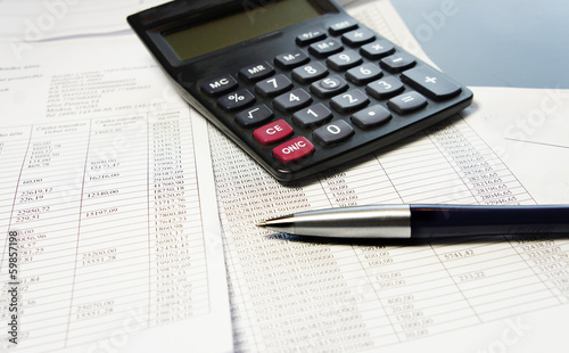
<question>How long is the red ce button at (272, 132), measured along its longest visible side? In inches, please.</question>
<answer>0.4 in</answer>
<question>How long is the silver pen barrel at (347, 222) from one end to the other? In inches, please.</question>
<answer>1.5 in</answer>
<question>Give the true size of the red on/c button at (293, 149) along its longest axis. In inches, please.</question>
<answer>0.5 in</answer>
